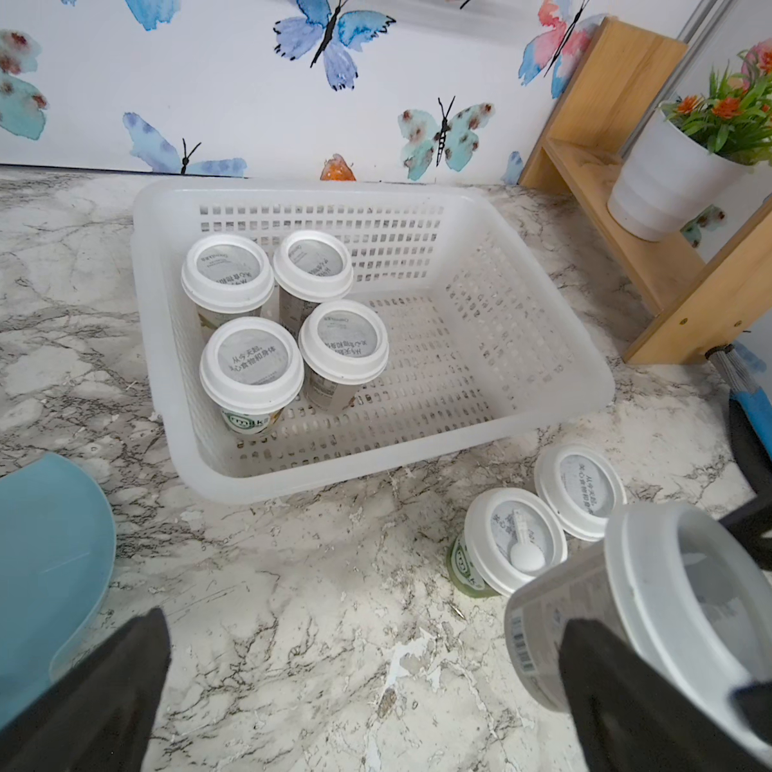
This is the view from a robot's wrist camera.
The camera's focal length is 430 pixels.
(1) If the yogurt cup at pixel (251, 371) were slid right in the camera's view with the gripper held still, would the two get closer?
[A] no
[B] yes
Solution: [B] yes
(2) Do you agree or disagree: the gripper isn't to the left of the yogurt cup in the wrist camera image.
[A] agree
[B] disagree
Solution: [A] agree
